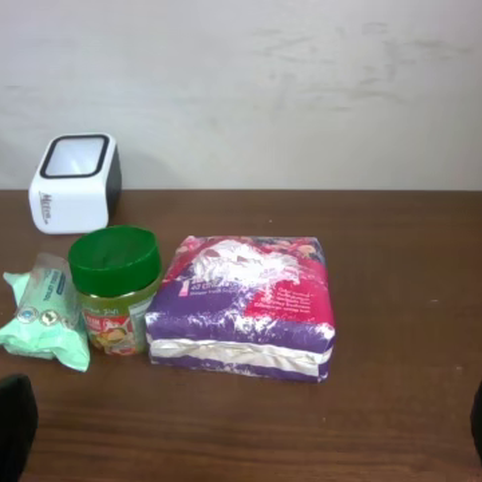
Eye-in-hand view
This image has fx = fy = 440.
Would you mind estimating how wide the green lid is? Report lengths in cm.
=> 6.1 cm
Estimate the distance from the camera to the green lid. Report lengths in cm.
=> 31.1 cm
